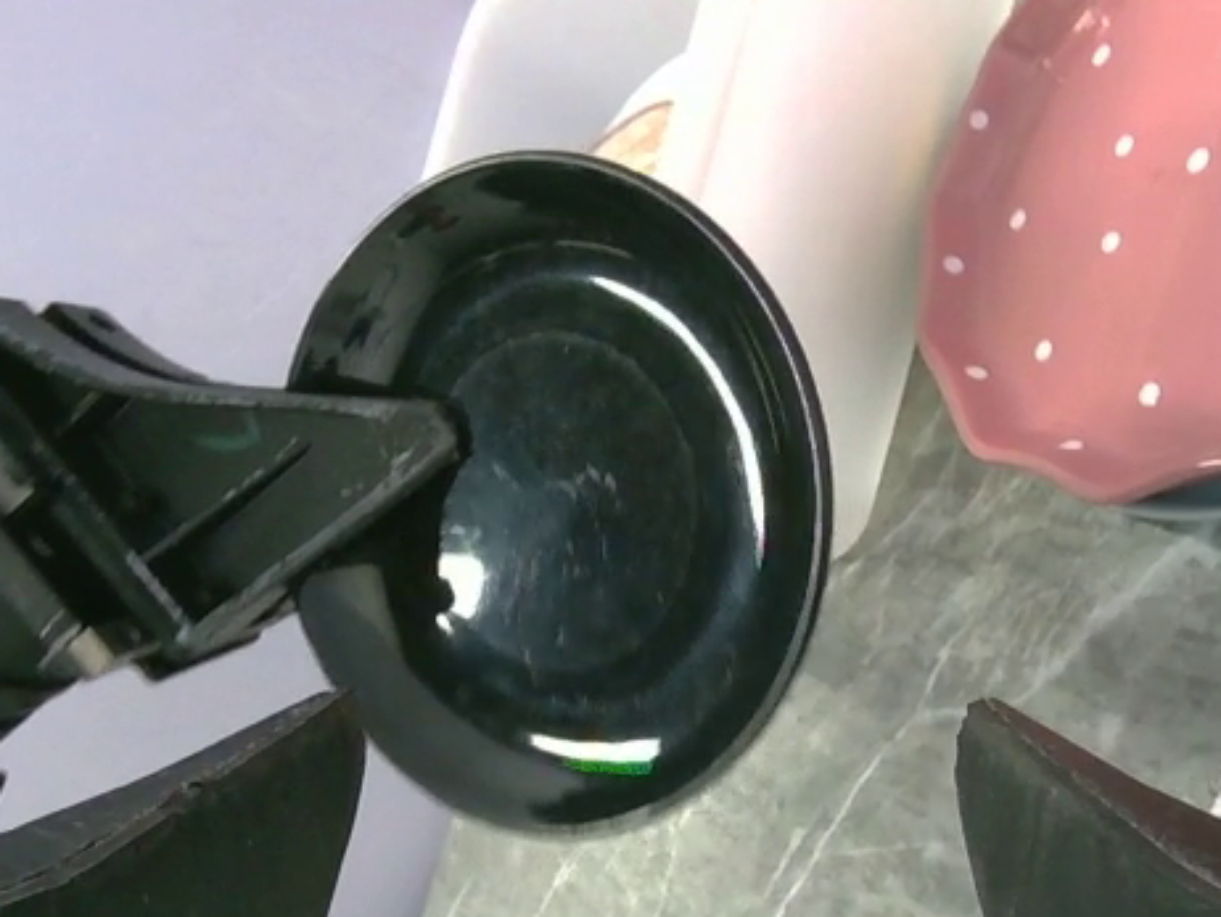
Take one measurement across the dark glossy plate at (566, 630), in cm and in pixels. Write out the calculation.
Actual span ≈ 14.3 cm
Edges: (550, 153), (574, 829)
Span in pixels = √((574 − 550)² + (829 − 153)²) = 676 px
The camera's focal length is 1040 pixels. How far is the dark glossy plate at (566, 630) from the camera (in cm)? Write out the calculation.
Distance from the camera = focal length × actual span / span in pixels = 1040 × 14.3 / 676 = 22.0 cm
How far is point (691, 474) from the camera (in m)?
0.225
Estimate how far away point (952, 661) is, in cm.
34.3
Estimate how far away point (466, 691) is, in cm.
25.2
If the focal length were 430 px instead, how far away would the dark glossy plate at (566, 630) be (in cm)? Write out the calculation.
Distance from the camera = focal length × actual span / span in pixels = 430 × 14.3 / 676 = 9.1 cm
